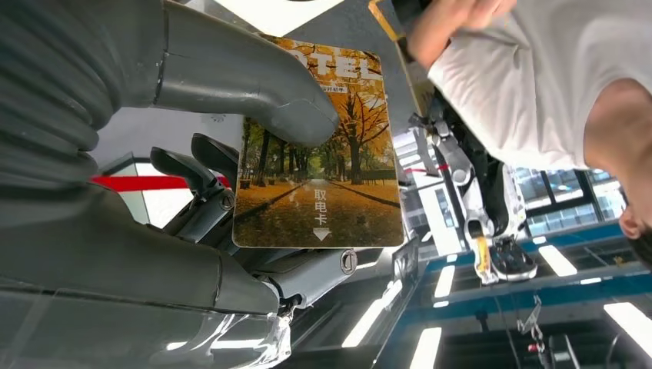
### I'm trying to tell which is farther from the camera, the spot at (482,257) or the spot at (529,129).
the spot at (482,257)

### Depth estimate for the spot at (493,261), please.
about 1.95 m

### For this image, determine the depth of the spot at (482,230).
about 1.75 m

### Farther one, the spot at (499,171) or the spot at (275,18)?
the spot at (499,171)

### Quick check: how far is the spot at (482,257) from the spot at (482,230)?
about 0.28 m

### What's the spatial distance between the spot at (529,129) and the spot at (275,18)?
about 0.56 m

### Using depth, how far is the spot at (493,261) from the spot at (507,106)?
about 1.52 m

### Has the spot at (507,106) got more than 1 m of space between it and the camera?
no

